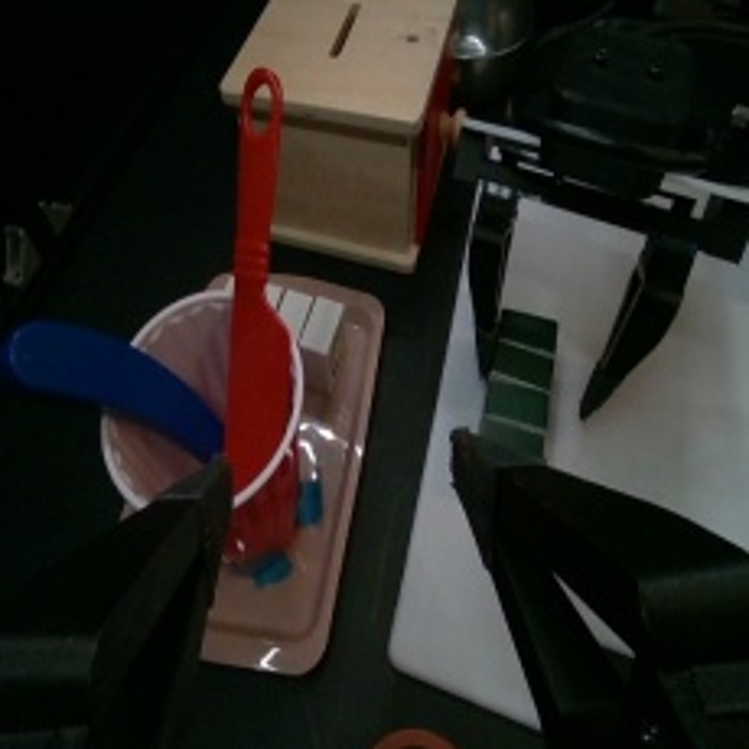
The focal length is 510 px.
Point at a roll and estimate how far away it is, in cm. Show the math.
Location: (525, 376)
Endpoints: (489, 381), (547, 388)
Size in pixels = √((547 - 489)² + (388 - 381)²) = 58 px
True size ≈ 3.5 cm
Depth = focal length · true size / size in pixels = 510 · 3.5 / 58 = 30.8 cm
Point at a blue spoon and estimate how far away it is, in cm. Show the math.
Location: (105, 379)
Endpoints: (8, 337), (220, 423)
Size in pixels = √((220 - 8)² + (423 - 337)²) = 229 px
True size ≈ 11.0 cm
Depth = focal length · true size / size in pixels = 510 · 11.0 / 229 = 24.5 cm
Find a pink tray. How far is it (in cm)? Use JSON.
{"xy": [294, 584], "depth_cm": 31.4}
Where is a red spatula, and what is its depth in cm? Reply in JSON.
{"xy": [255, 258], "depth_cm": 25.5}
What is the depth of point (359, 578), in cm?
31.6
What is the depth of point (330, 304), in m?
0.364
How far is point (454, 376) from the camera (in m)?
0.373
